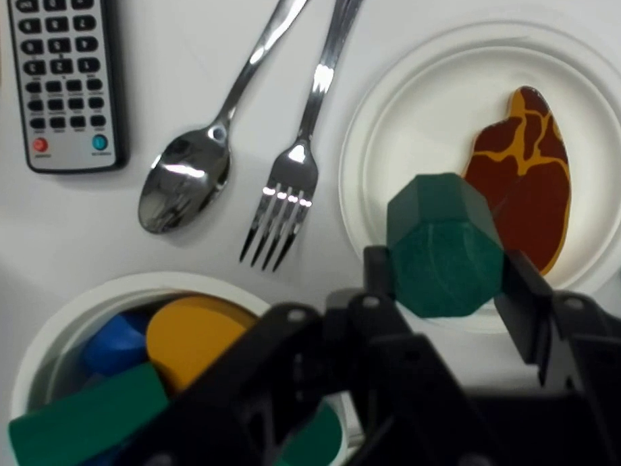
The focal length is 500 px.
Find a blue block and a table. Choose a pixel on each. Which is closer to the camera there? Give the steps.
Blue block: at (117, 344), depth ≈ 23.2 cm
Table: at (175, 67), depth ≈ 25.7 cm
Compare the depths: 23.2 < 25.7
Closer: blue block
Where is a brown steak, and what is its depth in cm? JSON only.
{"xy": [523, 182], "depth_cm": 23.9}
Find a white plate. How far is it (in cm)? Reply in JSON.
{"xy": [415, 115], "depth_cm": 24.8}
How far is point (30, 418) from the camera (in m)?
0.212
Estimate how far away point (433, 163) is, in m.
0.251
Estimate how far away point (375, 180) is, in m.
0.252
